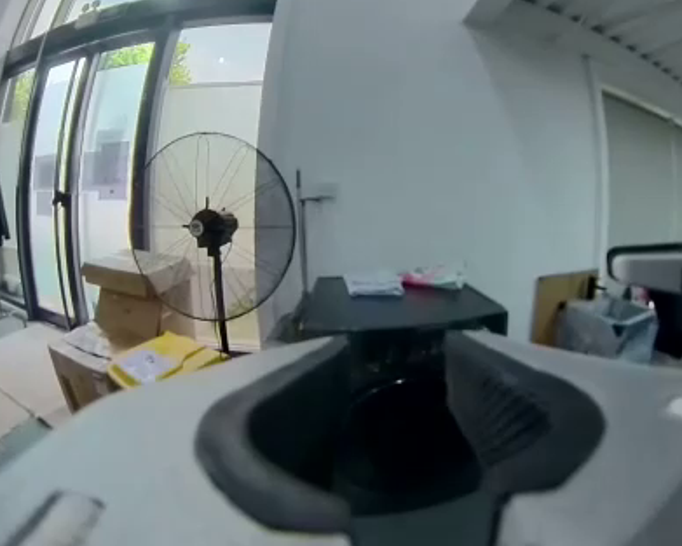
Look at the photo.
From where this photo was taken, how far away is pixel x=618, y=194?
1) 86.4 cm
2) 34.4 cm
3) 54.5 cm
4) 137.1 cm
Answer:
4
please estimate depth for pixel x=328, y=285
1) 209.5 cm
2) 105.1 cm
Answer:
2
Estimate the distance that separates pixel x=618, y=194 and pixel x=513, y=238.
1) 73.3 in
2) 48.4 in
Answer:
2
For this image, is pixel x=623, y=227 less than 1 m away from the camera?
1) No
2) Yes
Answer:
1
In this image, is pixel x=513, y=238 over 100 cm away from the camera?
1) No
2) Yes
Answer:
2
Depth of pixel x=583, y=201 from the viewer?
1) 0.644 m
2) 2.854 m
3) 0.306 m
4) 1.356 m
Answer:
4
